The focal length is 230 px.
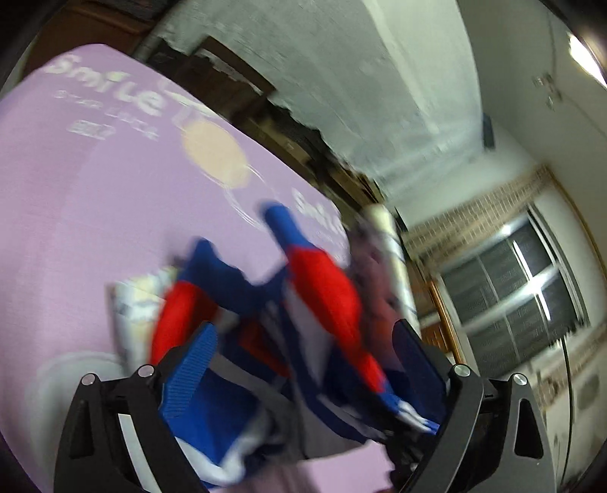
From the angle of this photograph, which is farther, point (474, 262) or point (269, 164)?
point (474, 262)

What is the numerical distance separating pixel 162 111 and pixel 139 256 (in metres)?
0.26

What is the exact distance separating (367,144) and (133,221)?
1282 mm

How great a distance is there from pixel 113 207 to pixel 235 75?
0.78m

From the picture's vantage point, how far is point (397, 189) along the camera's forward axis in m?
1.51

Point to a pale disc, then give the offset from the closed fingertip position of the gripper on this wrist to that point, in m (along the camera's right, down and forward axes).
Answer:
(216, 154), offset (-0.148, -0.211, 0.218)

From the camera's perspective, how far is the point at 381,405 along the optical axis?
106mm

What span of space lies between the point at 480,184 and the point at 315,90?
1.43m

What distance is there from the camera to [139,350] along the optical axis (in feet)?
0.43

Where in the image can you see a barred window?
(512,296)

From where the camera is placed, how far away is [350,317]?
134 mm

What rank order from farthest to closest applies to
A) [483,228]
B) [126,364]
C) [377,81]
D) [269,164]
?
1. [483,228]
2. [377,81]
3. [269,164]
4. [126,364]

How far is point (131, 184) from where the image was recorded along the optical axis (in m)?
0.19

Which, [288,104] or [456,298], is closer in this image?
[288,104]

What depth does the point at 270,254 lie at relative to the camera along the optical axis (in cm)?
35.9

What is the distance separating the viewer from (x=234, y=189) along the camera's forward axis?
35.1 cm

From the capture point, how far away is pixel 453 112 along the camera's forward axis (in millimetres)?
1052

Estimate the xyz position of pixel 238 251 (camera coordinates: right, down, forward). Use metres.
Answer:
(-0.087, -0.010, 0.299)

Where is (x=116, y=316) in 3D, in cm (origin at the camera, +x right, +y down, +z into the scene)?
(-14.4, 4.5, 13.3)
